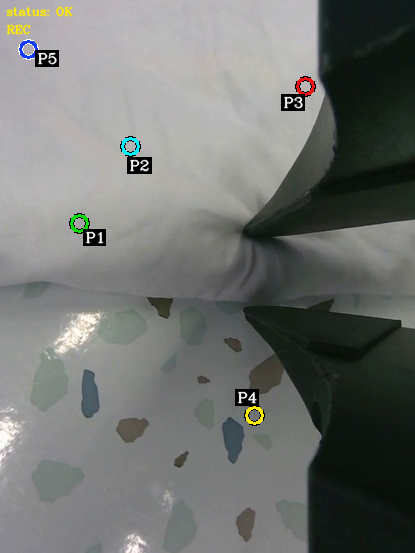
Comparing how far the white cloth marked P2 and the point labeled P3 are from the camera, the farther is the point labeled P3.
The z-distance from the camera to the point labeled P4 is 0.14 metres.
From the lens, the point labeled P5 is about 0.14 metres away.
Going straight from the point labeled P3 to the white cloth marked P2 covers 0.11 metres.
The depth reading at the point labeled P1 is 0.12 metres.
